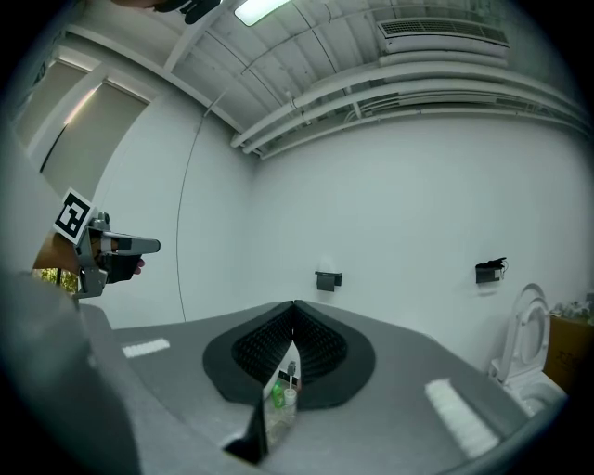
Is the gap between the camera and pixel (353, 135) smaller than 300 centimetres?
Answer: Yes.
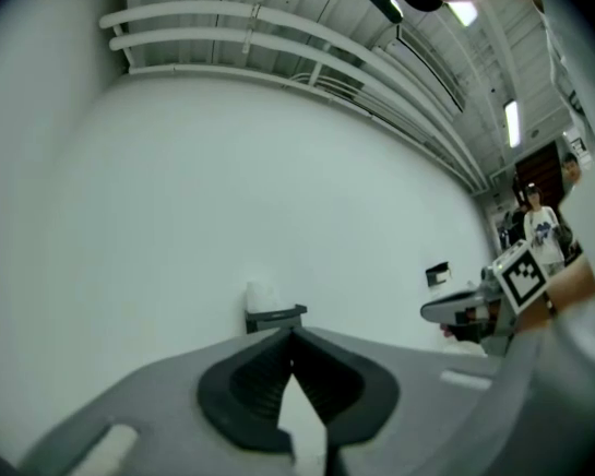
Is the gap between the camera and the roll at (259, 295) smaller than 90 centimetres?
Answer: Yes.
